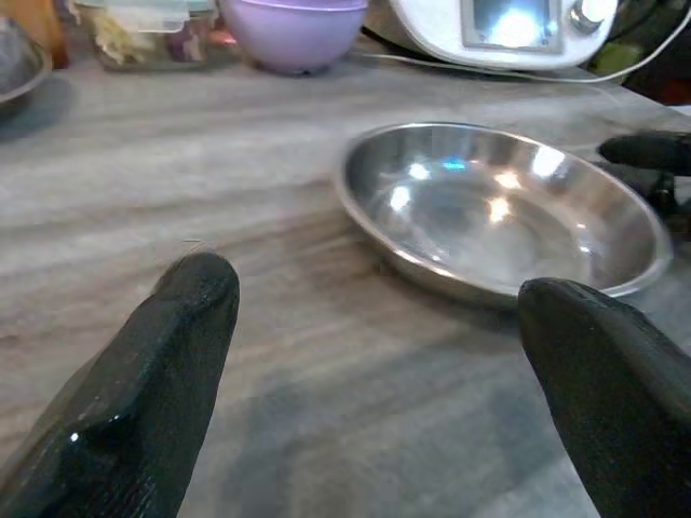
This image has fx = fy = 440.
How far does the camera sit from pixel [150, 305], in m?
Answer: Pixel [150, 305] sits about 0.074 m away.
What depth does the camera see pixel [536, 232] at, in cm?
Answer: Maybe 23.8 cm.
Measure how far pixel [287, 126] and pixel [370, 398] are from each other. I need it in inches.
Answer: About 8.7 in.
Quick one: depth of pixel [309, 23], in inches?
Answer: 14.5 in or so.
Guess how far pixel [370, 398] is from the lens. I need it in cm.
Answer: It's 14.8 cm away.
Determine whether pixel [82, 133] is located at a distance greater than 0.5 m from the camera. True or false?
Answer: false
